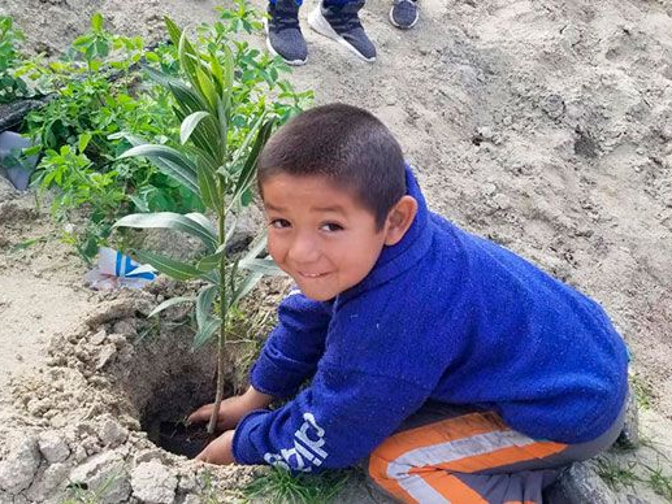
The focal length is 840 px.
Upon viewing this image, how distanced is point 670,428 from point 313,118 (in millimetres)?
1729

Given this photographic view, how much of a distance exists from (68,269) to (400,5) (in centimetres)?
253

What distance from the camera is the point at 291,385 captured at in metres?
2.55

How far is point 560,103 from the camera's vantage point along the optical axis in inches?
167

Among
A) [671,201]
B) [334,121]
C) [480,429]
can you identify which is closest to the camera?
[334,121]

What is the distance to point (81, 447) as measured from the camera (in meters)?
2.26

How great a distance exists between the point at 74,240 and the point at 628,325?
6.91ft

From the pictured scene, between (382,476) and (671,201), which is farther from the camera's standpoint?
(671,201)

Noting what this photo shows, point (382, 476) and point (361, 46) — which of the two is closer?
point (382, 476)

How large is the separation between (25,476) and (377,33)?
307 cm

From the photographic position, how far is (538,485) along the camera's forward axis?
2.30 m

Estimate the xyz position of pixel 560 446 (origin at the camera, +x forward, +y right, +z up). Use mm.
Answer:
(2183, 585, -505)

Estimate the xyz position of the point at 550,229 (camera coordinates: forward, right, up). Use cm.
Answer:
(361, 92, 10)

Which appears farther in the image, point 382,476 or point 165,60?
point 165,60

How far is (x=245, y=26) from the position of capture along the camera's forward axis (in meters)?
2.99

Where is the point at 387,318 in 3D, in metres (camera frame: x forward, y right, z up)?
(1.94, 0.12, -0.15)

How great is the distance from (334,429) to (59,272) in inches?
48.9

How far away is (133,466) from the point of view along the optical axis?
7.46ft

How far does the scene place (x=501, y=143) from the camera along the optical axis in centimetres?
399

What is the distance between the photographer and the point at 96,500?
220 cm

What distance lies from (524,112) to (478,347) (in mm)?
2446

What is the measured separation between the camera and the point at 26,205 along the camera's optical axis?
3008mm

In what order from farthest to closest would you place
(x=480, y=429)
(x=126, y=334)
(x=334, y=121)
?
(x=126, y=334)
(x=480, y=429)
(x=334, y=121)
